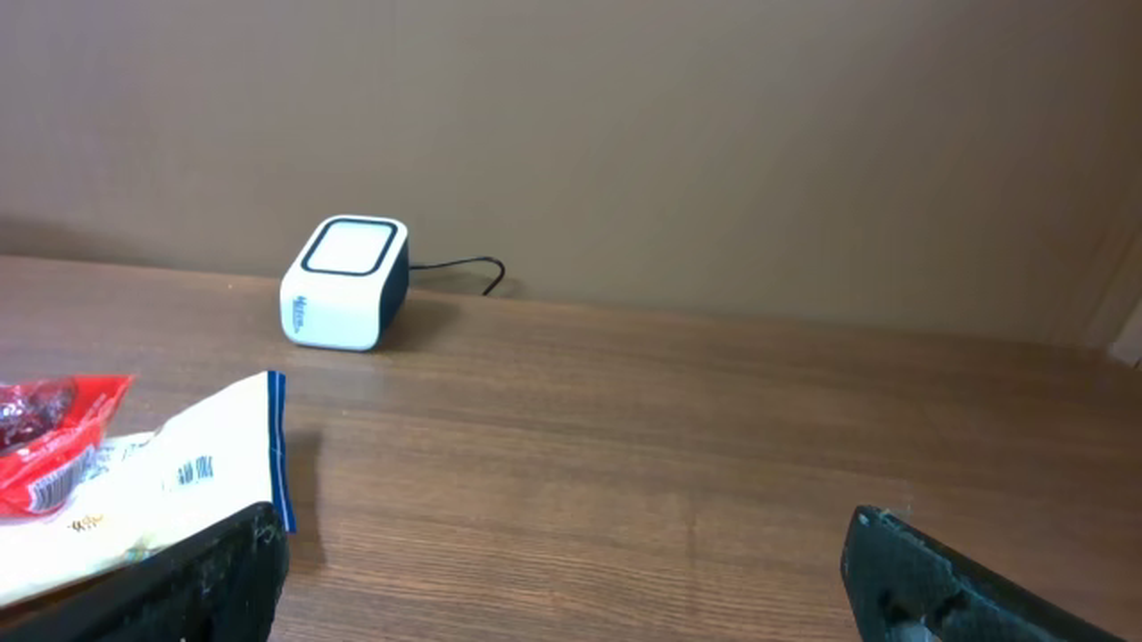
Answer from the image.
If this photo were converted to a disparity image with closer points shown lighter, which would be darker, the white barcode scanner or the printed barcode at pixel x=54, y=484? the white barcode scanner
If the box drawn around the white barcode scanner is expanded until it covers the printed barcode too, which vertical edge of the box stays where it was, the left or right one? right
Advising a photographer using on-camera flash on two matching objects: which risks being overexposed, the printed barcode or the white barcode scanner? the printed barcode
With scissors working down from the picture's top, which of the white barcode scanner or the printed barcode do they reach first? the white barcode scanner
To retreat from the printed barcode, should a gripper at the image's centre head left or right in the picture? right
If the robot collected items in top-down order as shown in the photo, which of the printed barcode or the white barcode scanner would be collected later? the printed barcode
